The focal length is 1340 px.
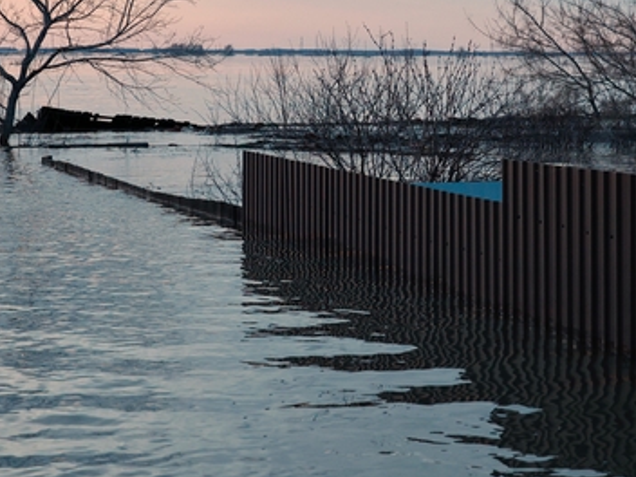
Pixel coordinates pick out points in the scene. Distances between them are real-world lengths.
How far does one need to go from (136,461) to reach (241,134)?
143 ft

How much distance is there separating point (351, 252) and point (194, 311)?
393 cm

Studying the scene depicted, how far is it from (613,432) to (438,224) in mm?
5690

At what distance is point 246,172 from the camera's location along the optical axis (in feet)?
65.0

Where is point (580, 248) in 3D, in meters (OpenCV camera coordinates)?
(2.06, 0.08, 10.46)

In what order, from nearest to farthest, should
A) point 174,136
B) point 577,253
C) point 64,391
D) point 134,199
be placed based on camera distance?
point 64,391 → point 577,253 → point 134,199 → point 174,136

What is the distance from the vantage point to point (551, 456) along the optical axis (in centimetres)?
722

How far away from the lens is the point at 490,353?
10.0 metres

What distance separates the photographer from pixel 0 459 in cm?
727

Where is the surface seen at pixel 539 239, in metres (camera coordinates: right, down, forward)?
(1.85, 0.01, 11.18)

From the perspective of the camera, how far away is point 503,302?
38.7 feet

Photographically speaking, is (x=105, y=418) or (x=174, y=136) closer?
(x=105, y=418)

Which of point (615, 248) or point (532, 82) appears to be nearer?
point (615, 248)

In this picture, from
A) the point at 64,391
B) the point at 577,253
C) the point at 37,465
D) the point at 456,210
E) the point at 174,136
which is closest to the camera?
the point at 37,465

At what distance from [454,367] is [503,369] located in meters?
0.34

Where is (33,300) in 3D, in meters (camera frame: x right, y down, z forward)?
(-2.62, 0.57, 12.64)

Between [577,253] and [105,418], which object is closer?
[105,418]

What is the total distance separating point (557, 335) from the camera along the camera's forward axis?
35.0ft

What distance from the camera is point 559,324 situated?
35.4 feet

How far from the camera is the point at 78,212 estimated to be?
21121 mm

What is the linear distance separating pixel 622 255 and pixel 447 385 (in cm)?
186

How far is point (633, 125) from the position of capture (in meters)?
38.1

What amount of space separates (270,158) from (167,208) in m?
3.57
